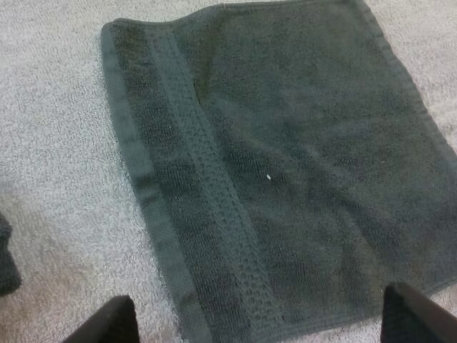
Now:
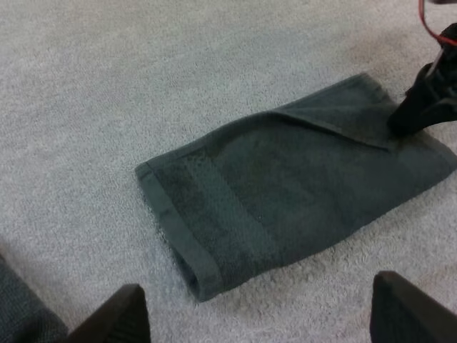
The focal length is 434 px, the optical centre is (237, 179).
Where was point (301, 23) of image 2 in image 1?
out of view
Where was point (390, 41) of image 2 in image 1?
out of view
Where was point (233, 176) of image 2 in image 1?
[216, 98]
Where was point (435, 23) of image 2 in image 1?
out of view
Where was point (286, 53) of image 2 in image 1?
out of view
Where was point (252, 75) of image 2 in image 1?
out of view
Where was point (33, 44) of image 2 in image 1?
out of view
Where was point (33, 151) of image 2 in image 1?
out of view
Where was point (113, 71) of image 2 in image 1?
out of view
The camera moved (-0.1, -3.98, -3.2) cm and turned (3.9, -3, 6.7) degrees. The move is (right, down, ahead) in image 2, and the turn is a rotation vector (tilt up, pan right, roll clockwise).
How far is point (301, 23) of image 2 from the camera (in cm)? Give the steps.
In image 1: out of view, so can't triangulate
Depth by eye ≈ 51.5 cm
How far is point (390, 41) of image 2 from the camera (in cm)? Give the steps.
In image 1: out of view, so can't triangulate
Depth by eye ≈ 53.3 cm
